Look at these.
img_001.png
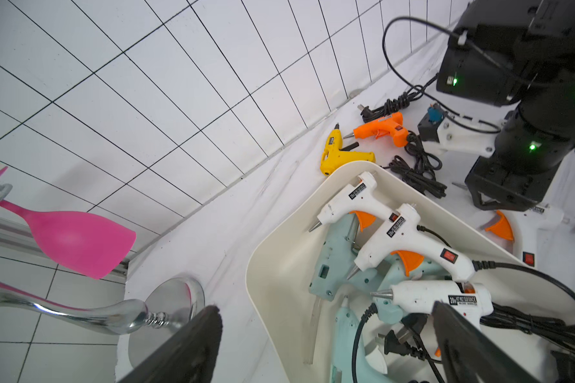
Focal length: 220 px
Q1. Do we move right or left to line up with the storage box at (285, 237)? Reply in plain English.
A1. Aligning the TCP with the storage box at (285, 237) requires a shift to the left.

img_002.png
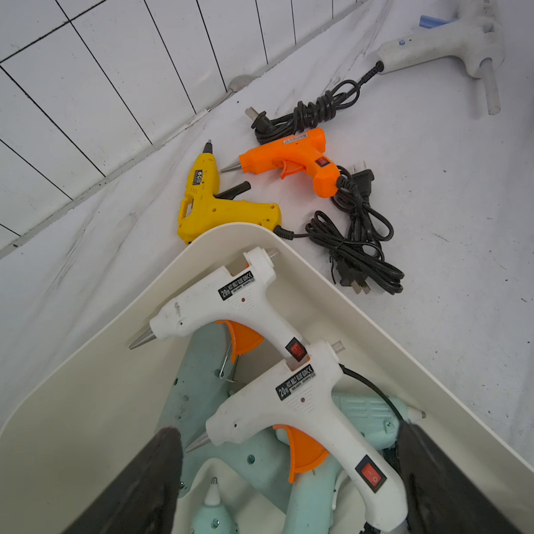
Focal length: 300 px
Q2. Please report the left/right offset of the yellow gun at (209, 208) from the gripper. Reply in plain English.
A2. Centering the tool tip on the yellow gun at (209, 208) calls for a sideways translation of 7.2 centimeters to the left.

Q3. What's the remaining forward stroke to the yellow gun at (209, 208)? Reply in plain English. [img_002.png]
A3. Looking down the gripper's axis, the fingertips are behind the yellow gun at (209, 208) by 24.0 centimeters.

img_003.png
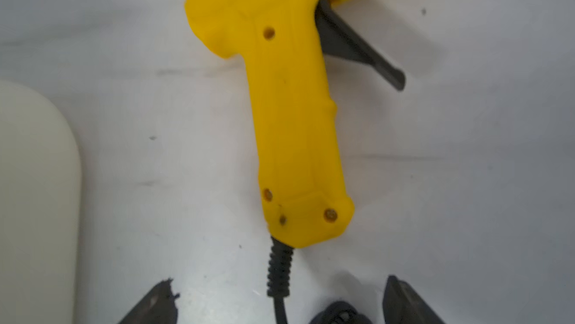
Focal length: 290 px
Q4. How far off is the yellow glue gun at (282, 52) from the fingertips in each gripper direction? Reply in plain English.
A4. The end effector reaches the yellow glue gun at (282, 52) with its fingertips after moving 0.1 centimeters to the left, 6.5 centimeters up and 4.4 centimeters forward.

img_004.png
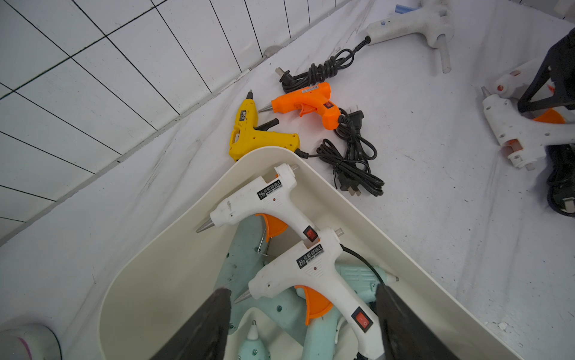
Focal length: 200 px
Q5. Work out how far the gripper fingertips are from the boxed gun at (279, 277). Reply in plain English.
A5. The gap between the jaw tips and the boxed gun at (279, 277) is about 10.6 centimeters.

